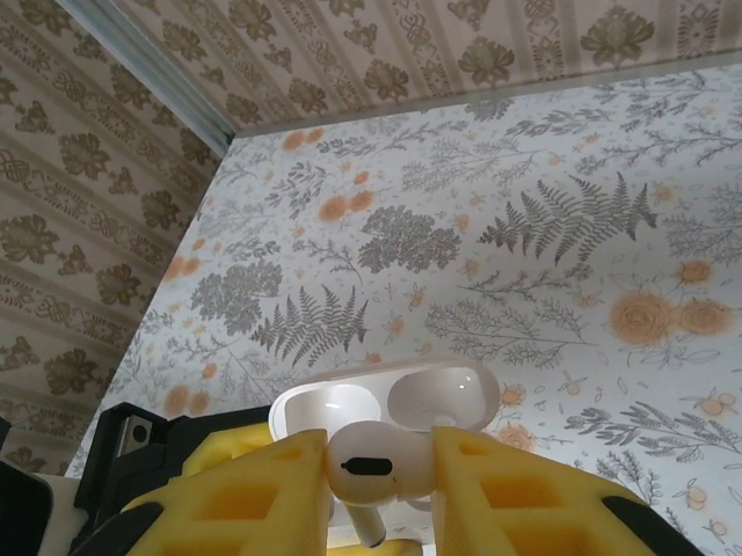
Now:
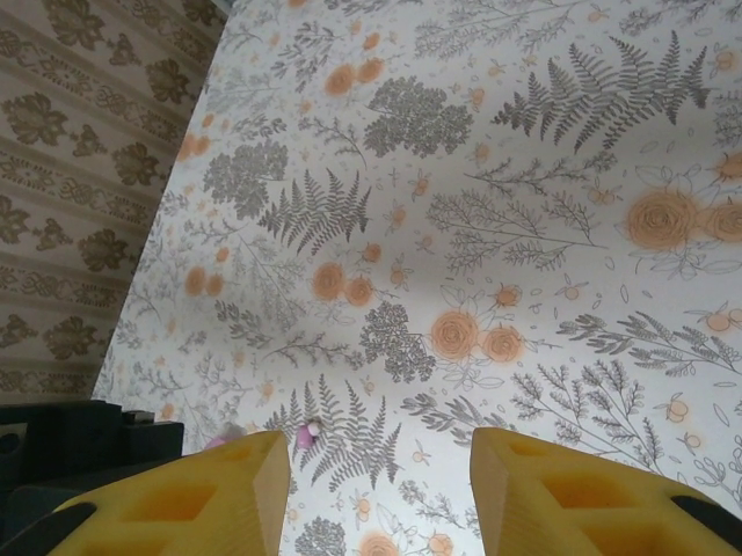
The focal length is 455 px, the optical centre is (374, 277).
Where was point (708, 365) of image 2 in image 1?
[714, 448]
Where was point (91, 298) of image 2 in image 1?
[47, 425]
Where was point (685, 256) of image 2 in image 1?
[669, 349]
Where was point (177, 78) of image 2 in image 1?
[169, 207]
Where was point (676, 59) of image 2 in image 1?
[625, 192]
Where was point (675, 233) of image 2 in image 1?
[655, 329]
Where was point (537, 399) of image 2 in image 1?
hidden
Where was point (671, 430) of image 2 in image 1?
[695, 518]
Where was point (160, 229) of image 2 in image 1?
[139, 348]
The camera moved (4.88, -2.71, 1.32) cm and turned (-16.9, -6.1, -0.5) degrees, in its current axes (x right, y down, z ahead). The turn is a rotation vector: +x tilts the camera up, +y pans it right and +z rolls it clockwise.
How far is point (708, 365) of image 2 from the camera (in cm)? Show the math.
Same point in image 1: (714, 448)
Lens distortion: small
Corrected for the turn = (714, 448) rotated by (16.9, 6.1, 0.5) degrees = (768, 318)
Parallax in x = 768 − 708 = 60 px
Pixels from centre = 768 − 374 = 394 px
Depth = (focal length × move right − pixels from centre × move ahead) / parallax = (455 × 4.88 − 394 × 1.32) / 60 = (2220.4 − 520.08) / 60 = 1700.32 / 60 = 28.3 cm
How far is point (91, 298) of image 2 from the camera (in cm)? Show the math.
Same point in image 1: (47, 425)
Lens distortion: small
Corrected for the turn = (47, 425) rotated by (16.9, 6.1, 0.5) degrees = (128, 279)
Parallax in x = 128 − 91 = 37 px
Pixels from centre = 128 − 374 = -246 px
Depth = (focal length × move right − pixels from centre × move ahead) / parallax = (455 × 4.88 − (-246) × 1.32) / 37 = (2220.4 − (-324.72)) / 37 = 2545.12 / 37 = 68.8 cm
